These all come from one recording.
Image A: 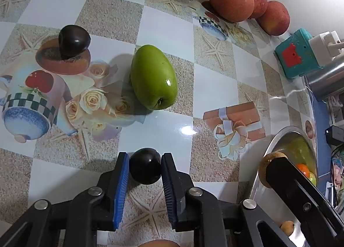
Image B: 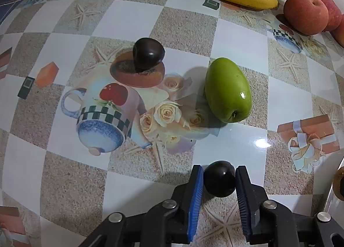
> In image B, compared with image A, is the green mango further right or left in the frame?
right
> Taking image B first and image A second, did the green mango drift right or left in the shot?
left
